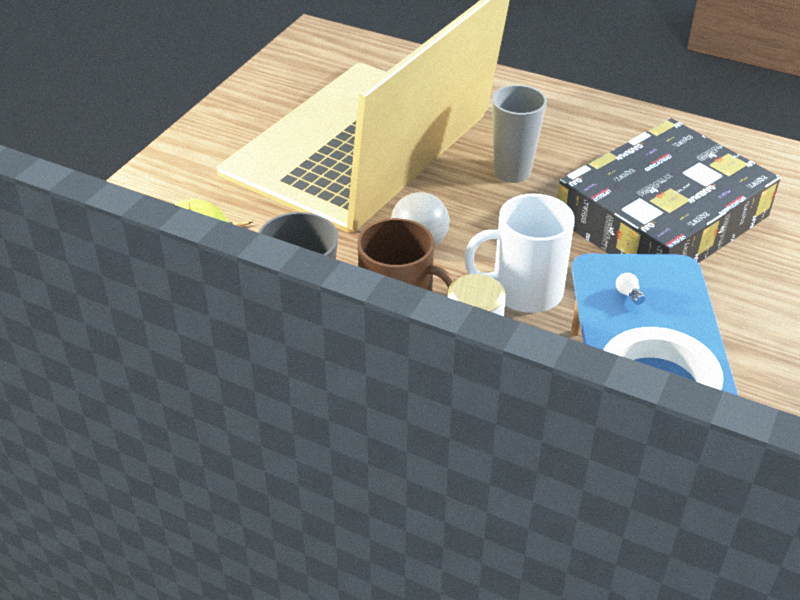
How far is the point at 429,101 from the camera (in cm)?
126.5

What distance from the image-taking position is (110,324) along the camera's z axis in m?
0.597

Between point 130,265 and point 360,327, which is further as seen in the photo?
point 130,265

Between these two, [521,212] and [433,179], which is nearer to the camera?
[521,212]

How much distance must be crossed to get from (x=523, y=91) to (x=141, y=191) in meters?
0.484

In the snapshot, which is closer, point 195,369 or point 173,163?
point 195,369

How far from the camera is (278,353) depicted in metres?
0.541

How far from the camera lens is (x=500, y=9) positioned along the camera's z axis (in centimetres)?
131.4

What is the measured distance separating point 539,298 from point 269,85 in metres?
0.567

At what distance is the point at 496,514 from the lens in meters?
0.541

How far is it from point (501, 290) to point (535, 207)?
19.9 cm

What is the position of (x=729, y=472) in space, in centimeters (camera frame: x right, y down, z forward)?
(13.7, 7.2, 44.7)

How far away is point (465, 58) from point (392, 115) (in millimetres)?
157

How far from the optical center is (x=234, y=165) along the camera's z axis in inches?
52.82

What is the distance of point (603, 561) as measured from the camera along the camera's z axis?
52.4 cm

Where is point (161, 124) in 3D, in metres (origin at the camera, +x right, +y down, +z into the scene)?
(-0.567, -0.417, 2.552)

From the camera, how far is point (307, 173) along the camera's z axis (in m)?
1.328

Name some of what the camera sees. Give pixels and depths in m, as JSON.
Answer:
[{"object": "laptop", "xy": [386, 125], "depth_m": 1.195}, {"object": "mug", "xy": [529, 258], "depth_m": 1.114}]
